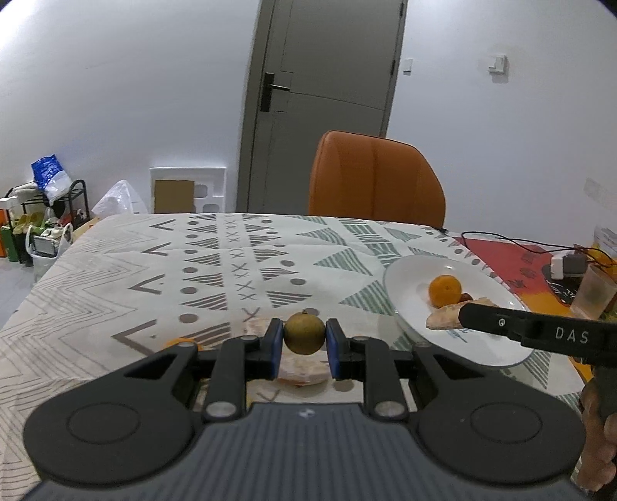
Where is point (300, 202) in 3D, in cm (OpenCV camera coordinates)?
(-3.9, -35.3, 180.5)

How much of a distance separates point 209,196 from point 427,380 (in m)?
1.708

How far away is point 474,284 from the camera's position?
35.8 centimetres

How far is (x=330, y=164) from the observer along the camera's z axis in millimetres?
721

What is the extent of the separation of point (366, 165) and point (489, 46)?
0.881 meters

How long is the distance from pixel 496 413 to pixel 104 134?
191.0 cm

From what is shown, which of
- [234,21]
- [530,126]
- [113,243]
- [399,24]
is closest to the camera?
[113,243]

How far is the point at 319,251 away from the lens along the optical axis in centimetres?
42.2

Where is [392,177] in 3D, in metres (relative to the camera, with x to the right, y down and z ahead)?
(0.268, -0.250, 0.844)

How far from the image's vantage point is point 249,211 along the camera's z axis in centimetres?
175.3

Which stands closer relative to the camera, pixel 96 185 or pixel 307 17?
pixel 307 17

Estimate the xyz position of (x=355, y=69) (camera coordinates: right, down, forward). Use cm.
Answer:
(29.7, -113.8, 145.0)

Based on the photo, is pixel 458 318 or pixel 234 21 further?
pixel 234 21

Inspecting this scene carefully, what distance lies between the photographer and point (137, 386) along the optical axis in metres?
0.061

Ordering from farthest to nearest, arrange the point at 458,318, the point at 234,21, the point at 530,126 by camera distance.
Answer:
1. the point at 234,21
2. the point at 530,126
3. the point at 458,318

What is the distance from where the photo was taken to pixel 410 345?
0.274 m

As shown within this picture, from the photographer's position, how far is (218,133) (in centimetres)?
148.0

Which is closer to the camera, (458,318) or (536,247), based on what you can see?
(458,318)

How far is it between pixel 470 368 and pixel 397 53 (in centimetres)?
197.4

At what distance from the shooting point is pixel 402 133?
5.042 feet

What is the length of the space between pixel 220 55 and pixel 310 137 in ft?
2.412

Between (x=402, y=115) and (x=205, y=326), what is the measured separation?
169.6cm

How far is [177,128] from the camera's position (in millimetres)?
1401
